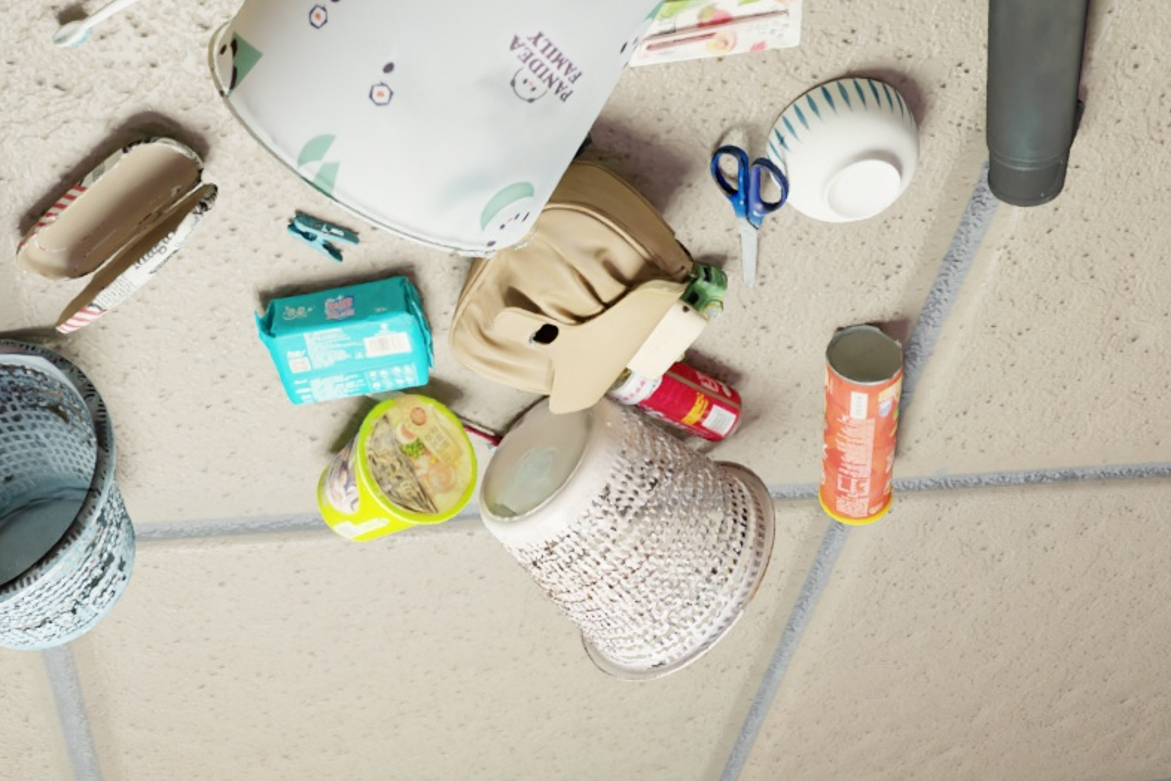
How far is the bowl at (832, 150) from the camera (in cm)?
103.6
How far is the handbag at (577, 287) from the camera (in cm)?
104.2
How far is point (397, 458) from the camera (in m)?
1.116
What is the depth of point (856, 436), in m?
1.236
